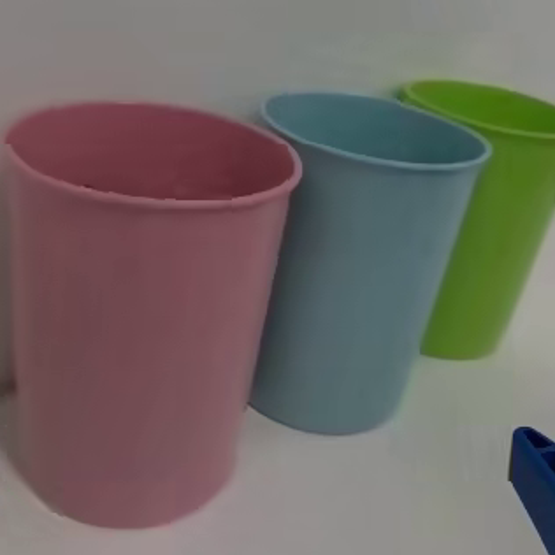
Judging by the image, how wide do you think the pink bin at x=143, y=309 is?
=> 144mm
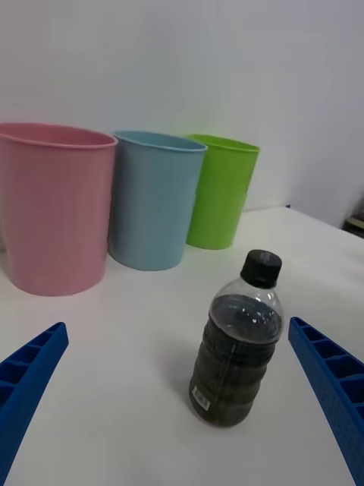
Judging by the image, how wide do you think the bottle at x=237, y=342 is?
=> 67mm
